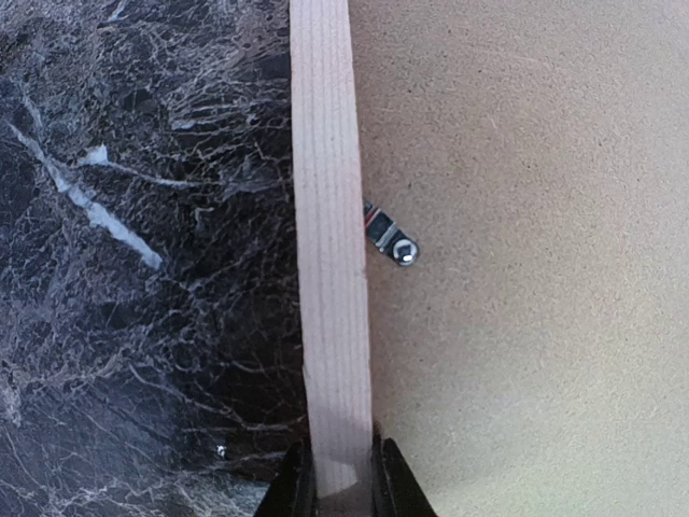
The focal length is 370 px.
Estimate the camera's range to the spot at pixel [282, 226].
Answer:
Around 102 mm.
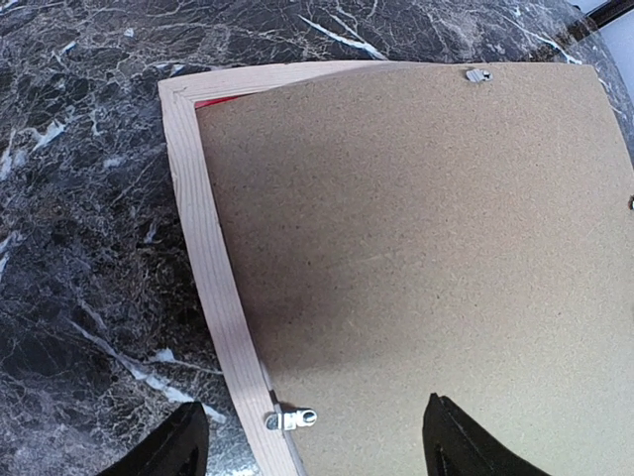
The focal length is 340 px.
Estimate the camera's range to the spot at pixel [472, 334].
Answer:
Around 199 mm.
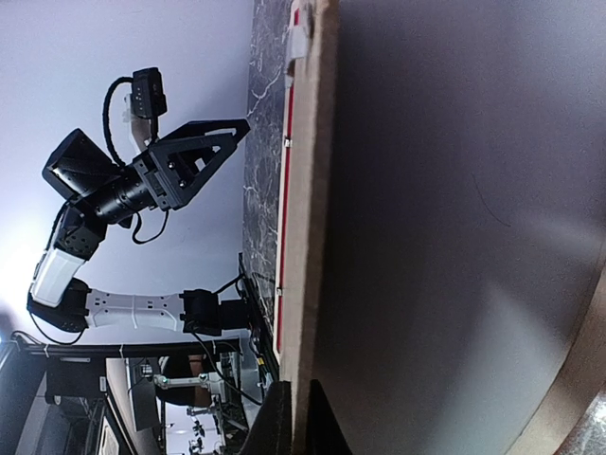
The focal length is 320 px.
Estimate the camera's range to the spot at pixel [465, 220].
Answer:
Around 135 mm.
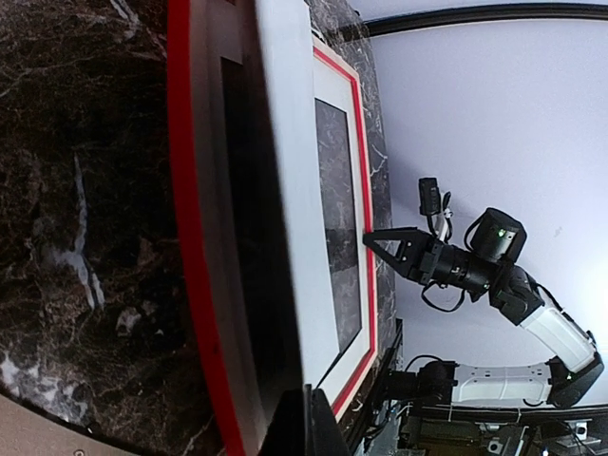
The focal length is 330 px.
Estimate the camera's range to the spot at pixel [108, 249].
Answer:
Around 137 mm.
